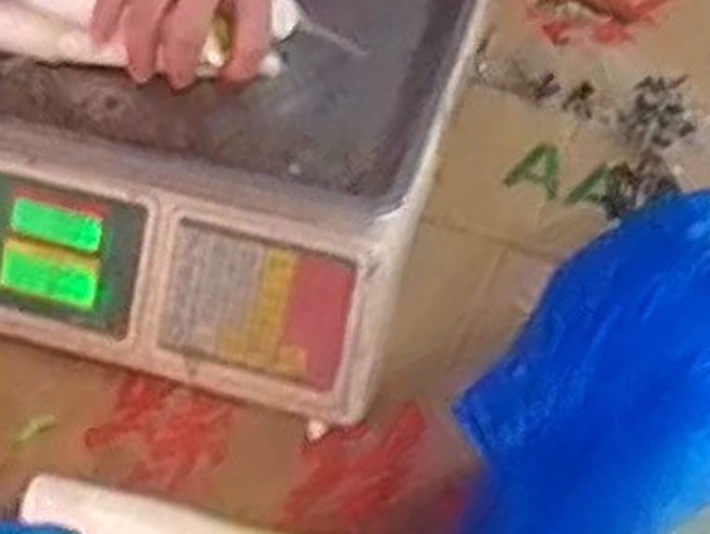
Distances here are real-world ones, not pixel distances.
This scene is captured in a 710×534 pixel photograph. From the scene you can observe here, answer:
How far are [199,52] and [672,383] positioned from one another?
33.3 cm

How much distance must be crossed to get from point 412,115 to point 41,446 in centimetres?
27.0

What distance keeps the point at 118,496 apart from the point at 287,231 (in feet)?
0.53

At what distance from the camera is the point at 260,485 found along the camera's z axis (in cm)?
66.6

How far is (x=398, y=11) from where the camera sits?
2.318 feet

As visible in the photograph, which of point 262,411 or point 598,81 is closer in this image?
point 262,411

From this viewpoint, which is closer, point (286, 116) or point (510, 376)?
point (510, 376)

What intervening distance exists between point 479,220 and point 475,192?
19 millimetres

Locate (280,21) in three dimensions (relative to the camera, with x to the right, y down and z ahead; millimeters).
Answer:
(-41, -135, 677)

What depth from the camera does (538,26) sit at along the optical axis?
0.85 m

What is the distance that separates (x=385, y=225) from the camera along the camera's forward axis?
0.64m

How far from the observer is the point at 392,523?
2.137 feet

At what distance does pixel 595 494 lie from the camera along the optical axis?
444mm

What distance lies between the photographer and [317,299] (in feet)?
2.15

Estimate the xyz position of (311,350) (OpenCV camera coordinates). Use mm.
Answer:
(-23, 44, 662)

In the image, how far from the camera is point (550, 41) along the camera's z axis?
2.772 ft

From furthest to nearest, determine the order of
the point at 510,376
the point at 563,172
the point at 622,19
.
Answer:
the point at 622,19 → the point at 563,172 → the point at 510,376

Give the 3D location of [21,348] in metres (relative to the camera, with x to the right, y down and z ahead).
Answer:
(-0.190, 0.046, 0.706)

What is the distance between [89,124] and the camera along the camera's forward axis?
0.69 metres

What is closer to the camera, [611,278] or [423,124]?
[611,278]

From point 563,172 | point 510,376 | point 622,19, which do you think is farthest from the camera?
point 622,19

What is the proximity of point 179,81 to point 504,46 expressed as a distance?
0.873 ft

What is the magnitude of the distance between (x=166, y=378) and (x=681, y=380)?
32.7 centimetres
